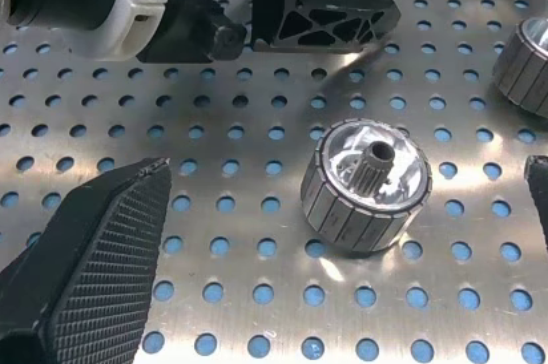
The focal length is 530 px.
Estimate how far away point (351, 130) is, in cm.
18.3
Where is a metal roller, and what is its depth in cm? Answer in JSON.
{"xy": [367, 178], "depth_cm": 16.7}
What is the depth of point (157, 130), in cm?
22.3
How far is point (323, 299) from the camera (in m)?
0.176
